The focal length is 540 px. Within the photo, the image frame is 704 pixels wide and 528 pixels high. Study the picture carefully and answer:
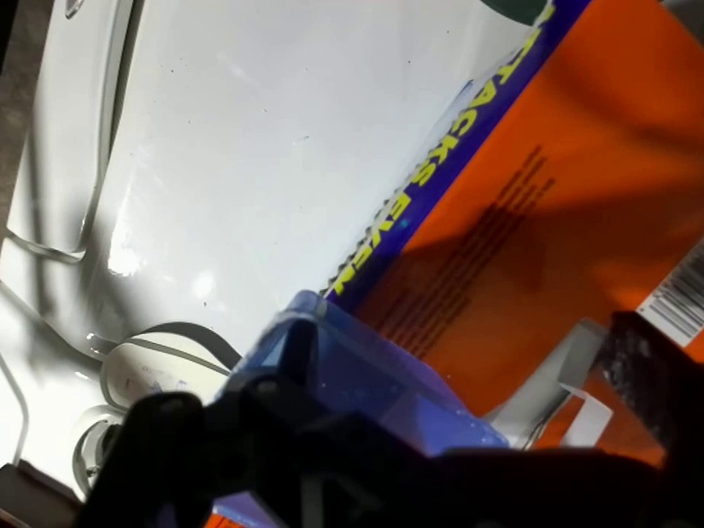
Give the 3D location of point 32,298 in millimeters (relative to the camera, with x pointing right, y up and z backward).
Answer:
(-330, -36, -564)

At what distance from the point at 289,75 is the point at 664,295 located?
36.6 centimetres

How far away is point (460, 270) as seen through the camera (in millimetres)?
166

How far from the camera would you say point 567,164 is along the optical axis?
15.8 centimetres

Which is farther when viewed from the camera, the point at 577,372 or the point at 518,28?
the point at 518,28

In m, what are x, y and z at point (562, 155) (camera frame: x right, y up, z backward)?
(0.062, 0.032, -0.157)

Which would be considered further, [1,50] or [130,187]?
[1,50]

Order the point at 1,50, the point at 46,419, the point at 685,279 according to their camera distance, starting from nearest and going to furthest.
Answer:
the point at 685,279
the point at 46,419
the point at 1,50

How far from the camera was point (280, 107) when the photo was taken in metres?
0.47

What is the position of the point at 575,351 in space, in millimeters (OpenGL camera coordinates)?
(75, -29, -179)

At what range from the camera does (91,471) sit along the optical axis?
0.57 meters

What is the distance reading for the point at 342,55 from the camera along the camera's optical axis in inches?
17.72

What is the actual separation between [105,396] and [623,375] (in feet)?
1.64

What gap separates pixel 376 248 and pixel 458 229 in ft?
0.09

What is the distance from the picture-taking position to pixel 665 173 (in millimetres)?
163

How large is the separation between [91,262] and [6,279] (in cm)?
12.7

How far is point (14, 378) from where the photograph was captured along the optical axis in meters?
0.57

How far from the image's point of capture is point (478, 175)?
0.16 meters

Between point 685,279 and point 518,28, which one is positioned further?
point 518,28

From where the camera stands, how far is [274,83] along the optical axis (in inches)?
18.21

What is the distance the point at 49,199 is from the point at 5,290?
119mm

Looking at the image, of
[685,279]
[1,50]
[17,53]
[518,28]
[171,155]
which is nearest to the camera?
[685,279]

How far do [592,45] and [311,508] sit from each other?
13.8cm
